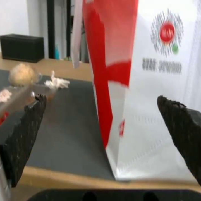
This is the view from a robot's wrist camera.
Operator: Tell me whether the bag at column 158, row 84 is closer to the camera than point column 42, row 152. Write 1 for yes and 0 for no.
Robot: 1
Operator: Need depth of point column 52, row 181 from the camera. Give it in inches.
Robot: I'd say 9.9in.
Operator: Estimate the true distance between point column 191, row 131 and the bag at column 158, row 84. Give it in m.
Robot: roughly 0.123m
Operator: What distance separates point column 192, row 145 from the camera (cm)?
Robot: It's 8.8cm away.
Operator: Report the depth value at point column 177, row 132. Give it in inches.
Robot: Around 3.9in.
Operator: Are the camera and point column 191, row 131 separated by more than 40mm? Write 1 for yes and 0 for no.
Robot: 1
